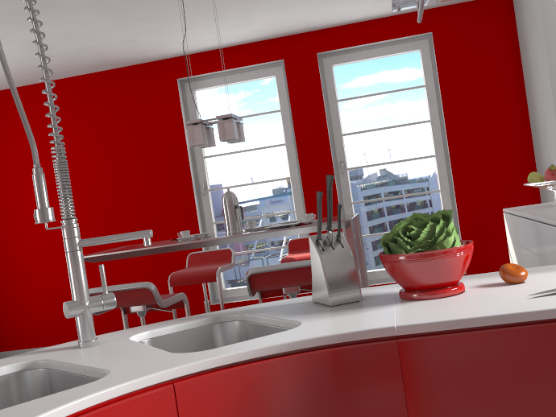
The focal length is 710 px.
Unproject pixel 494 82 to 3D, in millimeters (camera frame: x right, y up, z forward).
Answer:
(1831, 1067, 6091)

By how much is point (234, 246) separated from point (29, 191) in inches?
80.8

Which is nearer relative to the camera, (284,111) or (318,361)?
(318,361)

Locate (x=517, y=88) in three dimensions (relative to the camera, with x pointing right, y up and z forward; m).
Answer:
(2.02, 1.01, 6.06)

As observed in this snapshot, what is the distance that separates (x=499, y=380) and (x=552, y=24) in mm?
4317

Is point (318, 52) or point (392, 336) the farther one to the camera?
point (318, 52)

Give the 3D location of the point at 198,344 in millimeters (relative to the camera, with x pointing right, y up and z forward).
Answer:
(-211, -363, 1891)

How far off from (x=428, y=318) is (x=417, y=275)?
0.72ft

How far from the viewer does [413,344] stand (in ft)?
4.69

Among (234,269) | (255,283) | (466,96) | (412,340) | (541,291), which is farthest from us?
(234,269)

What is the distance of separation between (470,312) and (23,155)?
611cm

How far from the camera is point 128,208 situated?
6.67 m

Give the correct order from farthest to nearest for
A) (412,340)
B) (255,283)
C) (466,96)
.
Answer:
(466,96), (255,283), (412,340)

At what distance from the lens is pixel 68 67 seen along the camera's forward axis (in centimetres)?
631

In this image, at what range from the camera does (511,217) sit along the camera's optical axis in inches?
183

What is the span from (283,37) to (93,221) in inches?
96.7

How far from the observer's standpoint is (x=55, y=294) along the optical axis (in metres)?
6.82

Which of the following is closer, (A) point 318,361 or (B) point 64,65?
(A) point 318,361

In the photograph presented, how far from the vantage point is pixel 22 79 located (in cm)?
651

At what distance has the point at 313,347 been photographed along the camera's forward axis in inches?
57.2

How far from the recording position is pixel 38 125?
6789 millimetres

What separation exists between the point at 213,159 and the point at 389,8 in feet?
6.78

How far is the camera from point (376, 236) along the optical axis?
6423 millimetres
